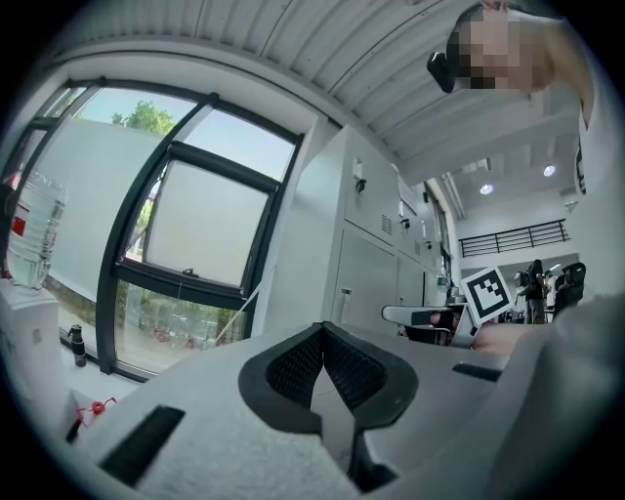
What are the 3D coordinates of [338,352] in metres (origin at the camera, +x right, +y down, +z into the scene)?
(0.015, 0.067, 0.085)

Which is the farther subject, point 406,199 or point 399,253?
point 406,199

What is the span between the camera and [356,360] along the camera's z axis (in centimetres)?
6.9

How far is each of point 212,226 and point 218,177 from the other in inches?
14.42

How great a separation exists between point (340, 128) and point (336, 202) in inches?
53.22

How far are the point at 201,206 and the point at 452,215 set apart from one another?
7101 millimetres

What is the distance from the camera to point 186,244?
2.586 feet

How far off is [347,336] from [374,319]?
1.225 ft

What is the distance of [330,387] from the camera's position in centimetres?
25.9

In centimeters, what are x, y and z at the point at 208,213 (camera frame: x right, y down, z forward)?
(-73.3, -25.1, 86.3)

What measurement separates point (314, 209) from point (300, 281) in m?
0.240

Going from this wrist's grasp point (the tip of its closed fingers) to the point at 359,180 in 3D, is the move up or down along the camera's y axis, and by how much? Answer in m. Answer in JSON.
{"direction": "up", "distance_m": 0.262}

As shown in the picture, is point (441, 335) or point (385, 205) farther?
point (385, 205)

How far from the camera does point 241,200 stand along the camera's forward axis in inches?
38.61

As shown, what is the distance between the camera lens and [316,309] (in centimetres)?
31.8

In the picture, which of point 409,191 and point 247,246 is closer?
point 409,191

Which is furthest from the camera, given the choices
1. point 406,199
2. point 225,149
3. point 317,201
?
point 225,149

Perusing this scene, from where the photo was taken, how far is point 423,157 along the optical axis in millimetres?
1365

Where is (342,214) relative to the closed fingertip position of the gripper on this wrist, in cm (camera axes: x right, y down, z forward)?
(6.1, -14.7, 26.8)

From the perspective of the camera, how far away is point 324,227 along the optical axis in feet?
1.301

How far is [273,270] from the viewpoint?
0.669m

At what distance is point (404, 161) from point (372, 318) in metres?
2.041

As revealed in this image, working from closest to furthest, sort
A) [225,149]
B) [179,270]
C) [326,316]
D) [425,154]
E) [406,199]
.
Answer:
[326,316] → [406,199] → [179,270] → [225,149] → [425,154]

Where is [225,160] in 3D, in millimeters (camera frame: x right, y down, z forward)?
(-626, -618, 832)

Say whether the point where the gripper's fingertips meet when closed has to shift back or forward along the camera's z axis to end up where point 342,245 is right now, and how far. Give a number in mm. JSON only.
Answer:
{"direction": "forward", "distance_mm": 252}

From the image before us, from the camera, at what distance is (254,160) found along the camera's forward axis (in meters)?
1.033

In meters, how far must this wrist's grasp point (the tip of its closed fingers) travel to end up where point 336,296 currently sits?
0.230
